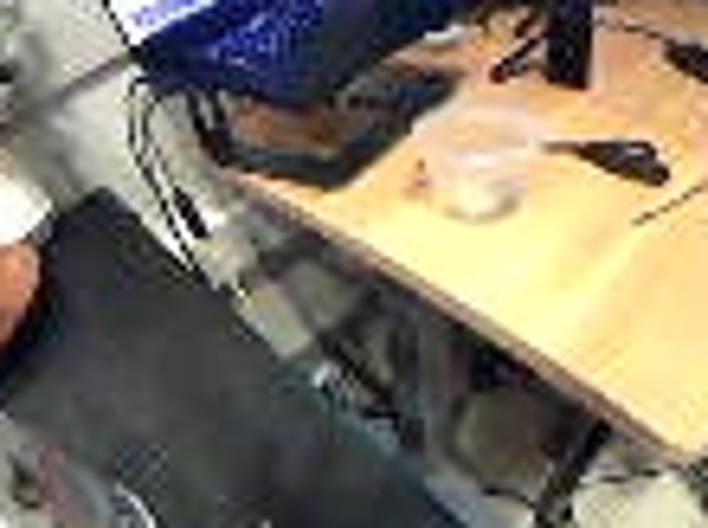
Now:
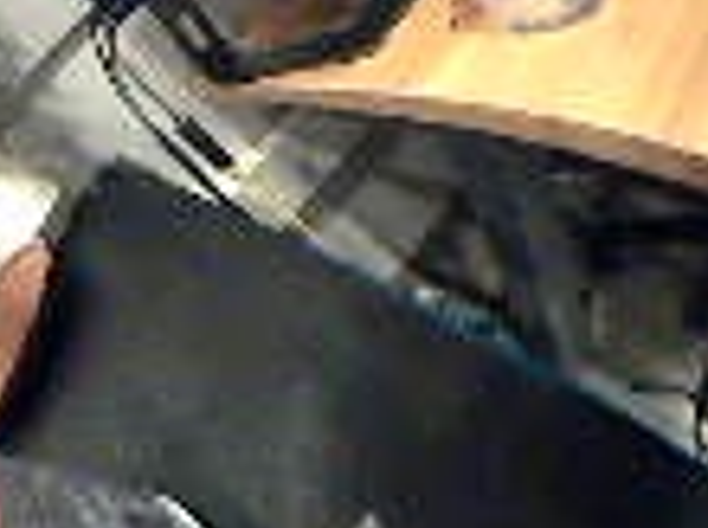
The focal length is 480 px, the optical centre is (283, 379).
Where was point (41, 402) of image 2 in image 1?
[10, 386]
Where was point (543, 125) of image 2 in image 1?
[437, 293]
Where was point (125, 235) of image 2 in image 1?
[106, 269]
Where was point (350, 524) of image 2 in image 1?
[254, 524]
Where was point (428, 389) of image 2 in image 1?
[317, 454]
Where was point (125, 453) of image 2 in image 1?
[85, 447]
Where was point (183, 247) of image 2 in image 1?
[159, 301]
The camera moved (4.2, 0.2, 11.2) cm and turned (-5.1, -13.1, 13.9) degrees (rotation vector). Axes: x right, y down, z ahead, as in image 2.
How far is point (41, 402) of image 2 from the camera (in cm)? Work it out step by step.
In image 1: (10, 386)
Lens distortion: too large to triangulate
Estimated depth ≈ 40.0 cm
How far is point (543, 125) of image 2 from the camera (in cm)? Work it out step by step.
In image 1: (437, 293)
Lens distortion: too large to triangulate
Estimated depth ≈ 24.2 cm
